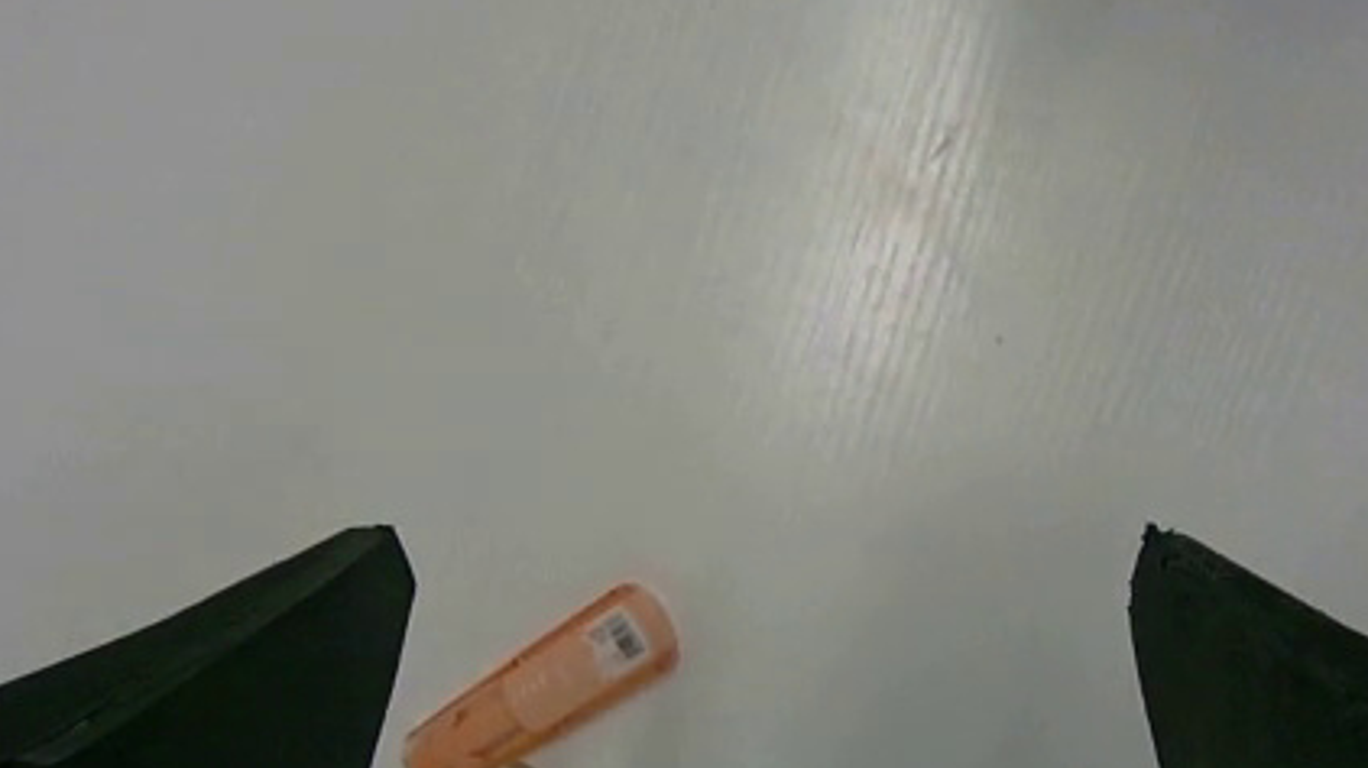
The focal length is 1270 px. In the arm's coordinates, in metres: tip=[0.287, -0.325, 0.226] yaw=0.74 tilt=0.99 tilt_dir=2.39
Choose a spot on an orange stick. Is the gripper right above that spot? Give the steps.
Orange stick: pixel (542, 691)
Spot straight below the gripper: (871, 549)
Gap right in the image ≈ -0.092 m
Gap up in the image ≈ -0.039 m
Image right, in the arm's axes = (cos(yaw), sin(yaw)) = (cos(0.74), sin(0.74)) = (0.738, 0.674)
Image up, in the arm's axes = (-sin(yaw), cos(yaw)) = (-0.674, 0.738)
Move = gap right * image right + gap up * image up = -0.092 * (0.738, 0.674) + (-0.039) * (-0.674, 0.738) = (-0.042, -0.091) m
Target = tip + move = (0.287, -0.325) + (-0.042, -0.091) = (0.245, -0.416) m
Length of the move = sqrt((-0.042)^2 + (-0.091)^2) = 0.100 m
Lined up (within 0.02 m)? 0.100 >= 0.02, so no
